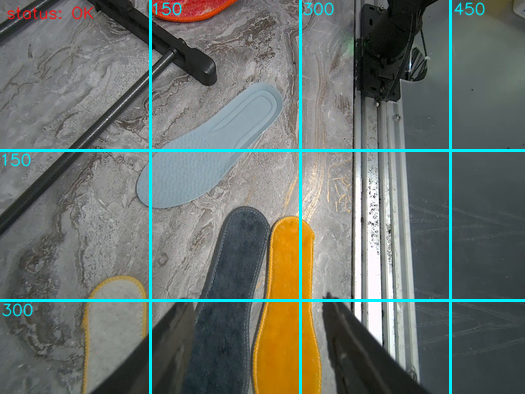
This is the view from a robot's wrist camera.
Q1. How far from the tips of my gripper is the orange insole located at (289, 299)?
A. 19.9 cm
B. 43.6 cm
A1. A

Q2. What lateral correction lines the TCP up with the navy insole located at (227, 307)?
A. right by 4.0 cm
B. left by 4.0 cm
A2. B

